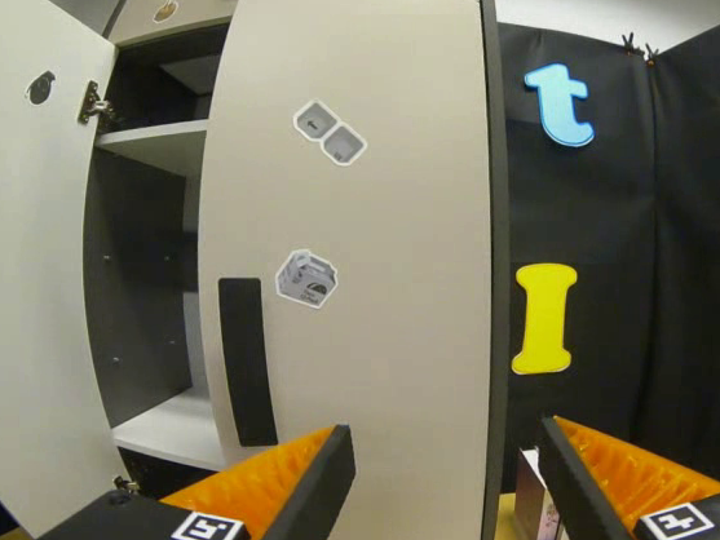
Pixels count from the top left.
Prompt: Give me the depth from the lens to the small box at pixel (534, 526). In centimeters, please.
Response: 54.2 cm

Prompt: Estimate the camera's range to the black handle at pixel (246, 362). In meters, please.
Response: 0.343 m

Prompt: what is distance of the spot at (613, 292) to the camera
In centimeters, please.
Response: 103.4 cm

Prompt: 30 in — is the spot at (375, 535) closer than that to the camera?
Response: yes

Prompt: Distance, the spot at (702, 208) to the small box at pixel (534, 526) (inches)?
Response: 38.3 in

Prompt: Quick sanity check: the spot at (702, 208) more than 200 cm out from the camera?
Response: no

